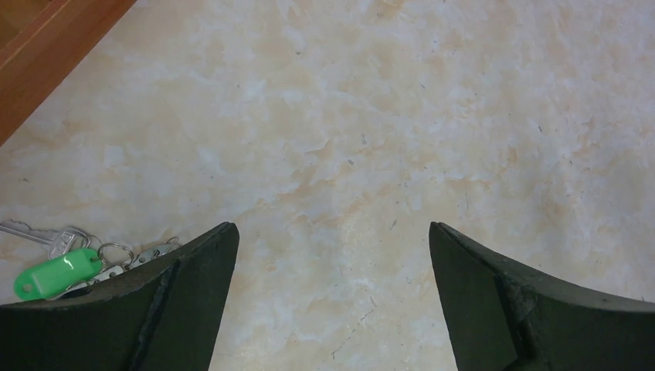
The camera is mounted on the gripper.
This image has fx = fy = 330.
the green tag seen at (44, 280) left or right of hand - left
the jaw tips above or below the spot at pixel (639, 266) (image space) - above
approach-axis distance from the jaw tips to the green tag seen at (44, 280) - 10 millimetres
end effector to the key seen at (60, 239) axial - 36 millimetres
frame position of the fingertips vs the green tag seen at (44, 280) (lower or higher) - higher
